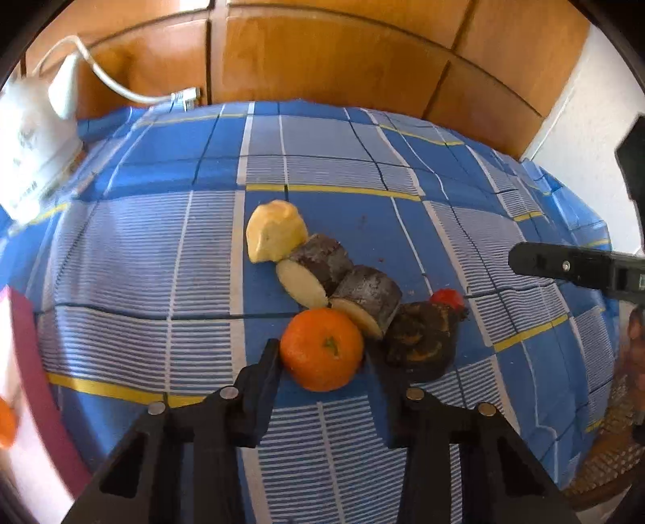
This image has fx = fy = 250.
Input: Estimate depth: the point at (210,306). I need it in m.
Output: 0.131 m
Input: By what amount is the point at (238,94) deeper than the point at (373,398) (m)?
Output: 0.205 m
Input: Which is the more faraway one, the point at (260,457) or the point at (456,428)?
Output: the point at (260,457)
Input: Is the distance from the camera to the point at (452,137) greater than the distance to the point at (208,288)? True or false?
Output: true
Input: How far is the point at (456,428) to the point at (260,457) (m)?
Output: 0.089 m
Input: Give an estimate of the distance between the point at (373,398) and the point at (238,94). I need it in m.
Output: 0.420 m
